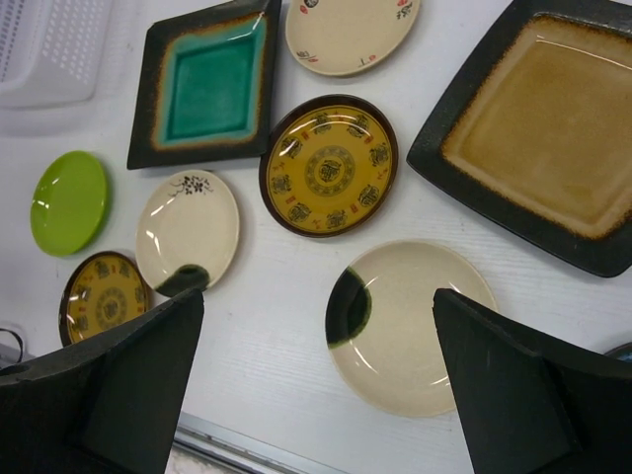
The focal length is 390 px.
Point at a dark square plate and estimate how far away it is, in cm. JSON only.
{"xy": [207, 74], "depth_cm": 48.4}
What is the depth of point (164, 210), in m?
0.482
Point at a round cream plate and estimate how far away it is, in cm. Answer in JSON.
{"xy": [382, 341], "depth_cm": 35.4}
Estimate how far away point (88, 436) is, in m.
0.076
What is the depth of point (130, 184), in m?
0.514
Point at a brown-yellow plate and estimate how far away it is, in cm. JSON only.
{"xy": [328, 170], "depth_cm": 40.4}
